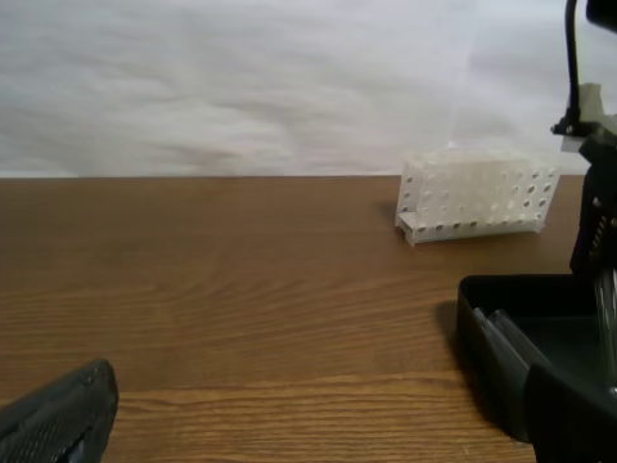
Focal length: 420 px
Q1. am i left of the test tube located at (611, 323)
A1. yes

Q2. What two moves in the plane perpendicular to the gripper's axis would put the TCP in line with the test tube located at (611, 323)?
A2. 20.3 centimeters to the right, 11.2 centimeters down

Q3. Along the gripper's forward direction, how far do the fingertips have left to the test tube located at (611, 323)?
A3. 16.8 centimeters

